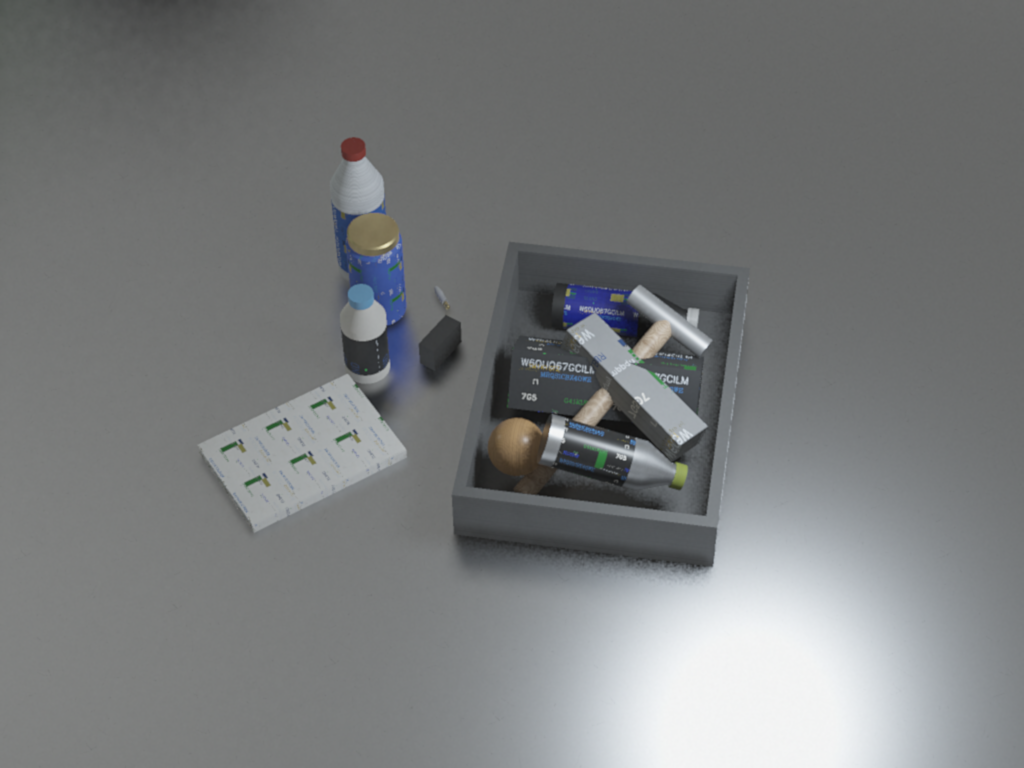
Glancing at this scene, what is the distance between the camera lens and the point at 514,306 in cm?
270.5

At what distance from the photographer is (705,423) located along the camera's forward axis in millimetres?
2585

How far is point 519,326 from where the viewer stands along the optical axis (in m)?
2.689

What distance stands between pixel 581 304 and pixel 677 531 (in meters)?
0.362

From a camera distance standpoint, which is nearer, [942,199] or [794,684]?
[794,684]

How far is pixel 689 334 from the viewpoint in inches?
100.51

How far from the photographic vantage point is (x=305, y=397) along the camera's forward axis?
2.603m

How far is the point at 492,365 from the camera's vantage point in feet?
8.376

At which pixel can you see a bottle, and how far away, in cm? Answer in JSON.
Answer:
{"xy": [364, 336], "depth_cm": 256.9}

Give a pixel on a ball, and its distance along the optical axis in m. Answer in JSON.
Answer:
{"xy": [515, 446], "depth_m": 2.454}

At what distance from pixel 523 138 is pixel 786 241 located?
391mm

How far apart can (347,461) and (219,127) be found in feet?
2.050

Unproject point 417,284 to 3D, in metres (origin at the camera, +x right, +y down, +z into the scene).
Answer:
(-0.120, -0.126, 2.741)

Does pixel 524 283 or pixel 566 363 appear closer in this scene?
pixel 566 363

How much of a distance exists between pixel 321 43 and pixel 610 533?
96.5cm

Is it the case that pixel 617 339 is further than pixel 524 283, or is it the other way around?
pixel 524 283

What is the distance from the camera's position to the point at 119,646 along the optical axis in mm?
2392

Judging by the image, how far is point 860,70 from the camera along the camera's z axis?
117.84 inches

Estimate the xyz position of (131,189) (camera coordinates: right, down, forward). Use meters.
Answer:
(-0.504, -0.258, 2.857)
